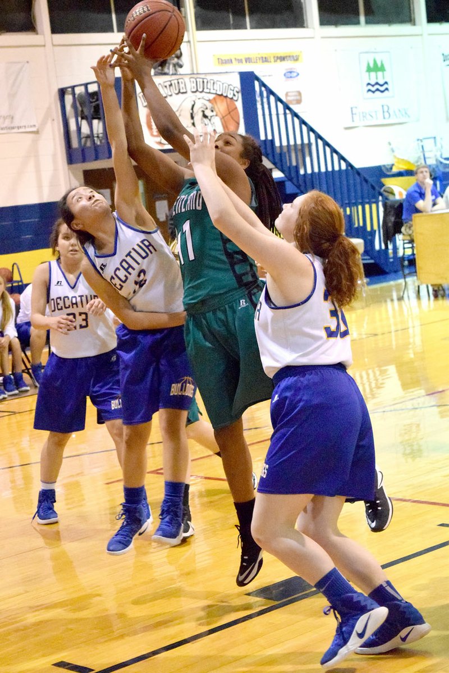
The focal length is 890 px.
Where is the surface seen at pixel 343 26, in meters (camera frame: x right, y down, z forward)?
(2.31, -6.03, 17.38)

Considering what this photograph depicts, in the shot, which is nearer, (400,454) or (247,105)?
(400,454)

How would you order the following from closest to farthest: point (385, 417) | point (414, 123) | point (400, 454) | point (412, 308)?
point (400, 454), point (385, 417), point (412, 308), point (414, 123)

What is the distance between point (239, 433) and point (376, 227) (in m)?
13.2

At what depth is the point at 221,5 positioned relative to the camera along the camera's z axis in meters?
15.7

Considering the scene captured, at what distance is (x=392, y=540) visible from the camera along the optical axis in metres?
3.67

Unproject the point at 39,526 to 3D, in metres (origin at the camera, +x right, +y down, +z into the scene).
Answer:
(-0.96, 0.98, 4.62)

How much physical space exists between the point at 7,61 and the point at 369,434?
1186cm

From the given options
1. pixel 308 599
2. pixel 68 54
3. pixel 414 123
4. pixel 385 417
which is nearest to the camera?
pixel 308 599

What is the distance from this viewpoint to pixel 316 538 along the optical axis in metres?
2.65

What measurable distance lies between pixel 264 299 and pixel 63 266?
2.44 meters

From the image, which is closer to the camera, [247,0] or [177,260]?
[177,260]

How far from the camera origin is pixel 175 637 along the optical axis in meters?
2.99

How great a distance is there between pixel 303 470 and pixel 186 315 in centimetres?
122

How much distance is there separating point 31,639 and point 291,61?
589 inches

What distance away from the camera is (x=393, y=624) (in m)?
2.64

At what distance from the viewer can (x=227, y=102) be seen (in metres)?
14.0

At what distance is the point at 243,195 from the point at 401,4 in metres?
16.9

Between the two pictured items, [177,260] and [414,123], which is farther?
[414,123]

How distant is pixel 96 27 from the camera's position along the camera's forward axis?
14.3 metres

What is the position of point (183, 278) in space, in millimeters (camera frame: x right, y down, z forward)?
(-157, -223, 3445)

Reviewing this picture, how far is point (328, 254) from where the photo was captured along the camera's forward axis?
2643 mm

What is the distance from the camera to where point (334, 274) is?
2600mm
